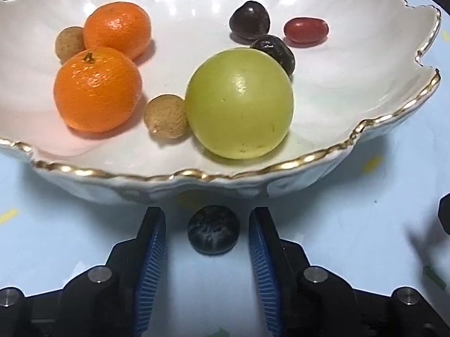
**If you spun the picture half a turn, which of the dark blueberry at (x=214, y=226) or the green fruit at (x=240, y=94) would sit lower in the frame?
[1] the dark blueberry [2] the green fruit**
2

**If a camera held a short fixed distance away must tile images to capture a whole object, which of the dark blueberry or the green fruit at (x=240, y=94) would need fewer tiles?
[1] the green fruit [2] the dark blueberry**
2

